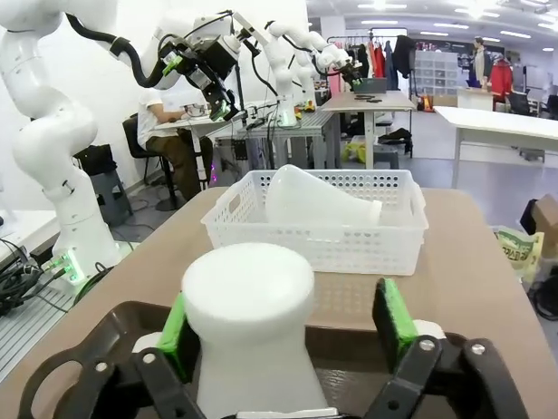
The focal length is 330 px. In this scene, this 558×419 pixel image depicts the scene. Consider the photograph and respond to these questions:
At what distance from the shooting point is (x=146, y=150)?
266.7 centimetres

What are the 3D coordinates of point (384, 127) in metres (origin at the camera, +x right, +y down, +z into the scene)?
(1.428, -1.118, 4.217)

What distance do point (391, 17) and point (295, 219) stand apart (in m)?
6.022

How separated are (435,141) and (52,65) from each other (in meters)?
4.688

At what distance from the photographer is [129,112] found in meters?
3.279

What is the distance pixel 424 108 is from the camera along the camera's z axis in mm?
5930

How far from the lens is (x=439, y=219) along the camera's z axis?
509mm

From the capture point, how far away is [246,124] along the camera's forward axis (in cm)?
237.9

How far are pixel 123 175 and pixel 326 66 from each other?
246.2cm

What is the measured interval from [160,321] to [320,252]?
206 mm

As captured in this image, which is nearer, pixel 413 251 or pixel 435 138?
pixel 413 251

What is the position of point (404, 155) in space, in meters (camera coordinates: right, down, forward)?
(1.554, -0.676, 3.848)

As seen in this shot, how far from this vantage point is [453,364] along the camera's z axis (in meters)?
0.085

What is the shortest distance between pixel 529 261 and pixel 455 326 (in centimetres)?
144.3

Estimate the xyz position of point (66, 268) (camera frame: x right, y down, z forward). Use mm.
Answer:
(-507, 138, 661)

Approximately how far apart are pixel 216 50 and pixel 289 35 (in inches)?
70.29

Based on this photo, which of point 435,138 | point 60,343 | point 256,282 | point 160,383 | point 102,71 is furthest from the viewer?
point 435,138

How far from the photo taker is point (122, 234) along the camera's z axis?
8.653ft

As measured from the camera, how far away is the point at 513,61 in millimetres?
4547

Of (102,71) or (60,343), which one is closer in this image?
(60,343)

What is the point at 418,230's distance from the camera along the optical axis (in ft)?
1.141

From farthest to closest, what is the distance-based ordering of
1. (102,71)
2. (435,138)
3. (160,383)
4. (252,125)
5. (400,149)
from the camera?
(435,138) → (400,149) → (102,71) → (252,125) → (160,383)

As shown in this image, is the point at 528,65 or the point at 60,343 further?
the point at 528,65
